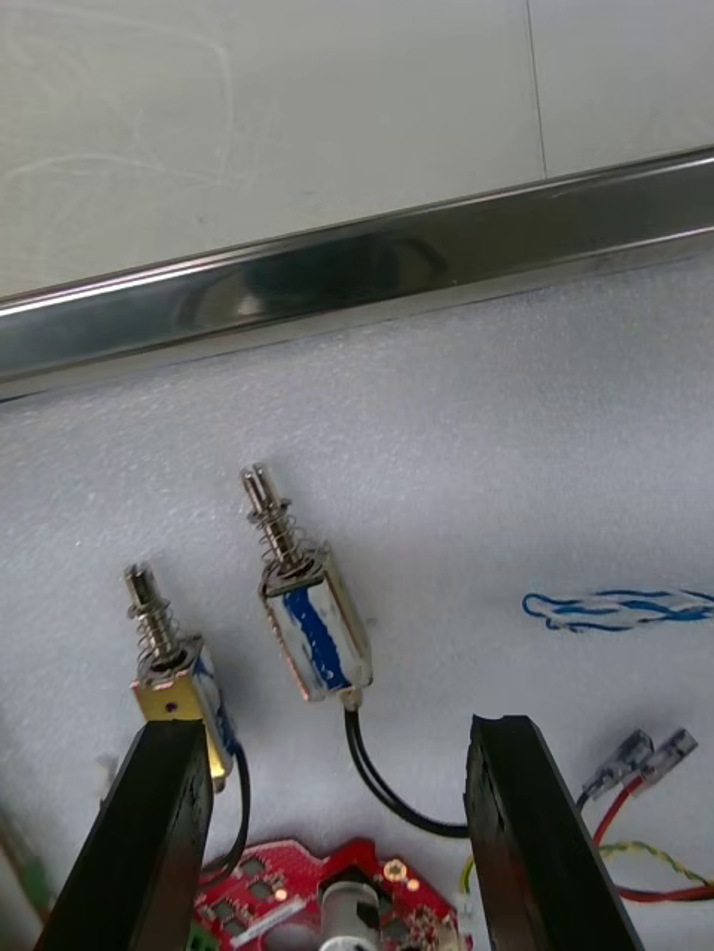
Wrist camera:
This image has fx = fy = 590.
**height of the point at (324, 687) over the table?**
around 0.6 inches

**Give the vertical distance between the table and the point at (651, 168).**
around 1.1 inches

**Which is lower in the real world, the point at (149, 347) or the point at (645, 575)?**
the point at (645, 575)

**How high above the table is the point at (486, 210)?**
around 1.1 inches

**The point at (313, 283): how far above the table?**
around 1.1 inches

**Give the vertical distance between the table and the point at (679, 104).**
around 0.0 inches

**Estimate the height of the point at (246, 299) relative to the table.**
around 1.1 inches

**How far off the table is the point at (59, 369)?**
around 1.0 inches

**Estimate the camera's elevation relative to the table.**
around 4.8 inches

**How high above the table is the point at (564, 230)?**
around 1.1 inches

